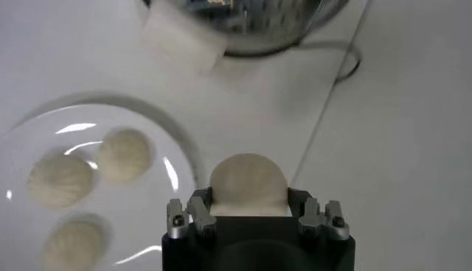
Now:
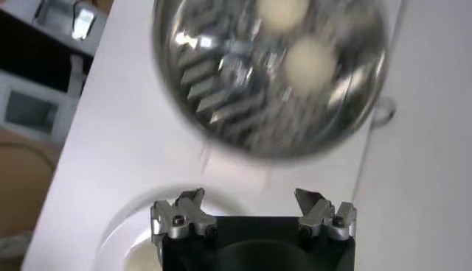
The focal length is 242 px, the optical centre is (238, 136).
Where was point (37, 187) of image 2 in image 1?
out of view
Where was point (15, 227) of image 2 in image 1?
out of view
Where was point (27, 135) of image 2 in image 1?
out of view
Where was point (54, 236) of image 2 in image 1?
out of view
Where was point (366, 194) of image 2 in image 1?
[299, 164]
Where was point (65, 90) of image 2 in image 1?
out of view
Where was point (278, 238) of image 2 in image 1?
on the gripper
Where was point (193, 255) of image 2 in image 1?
on the gripper
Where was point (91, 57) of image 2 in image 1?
out of view
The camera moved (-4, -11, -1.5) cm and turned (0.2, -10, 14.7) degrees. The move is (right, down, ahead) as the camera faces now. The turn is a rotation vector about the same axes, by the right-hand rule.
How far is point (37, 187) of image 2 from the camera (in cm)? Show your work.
In image 1: out of view, so can't triangulate
Depth by eye ≈ 102.5 cm
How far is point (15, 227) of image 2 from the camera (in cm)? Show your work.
In image 1: out of view, so can't triangulate
Depth by eye ≈ 102.9 cm
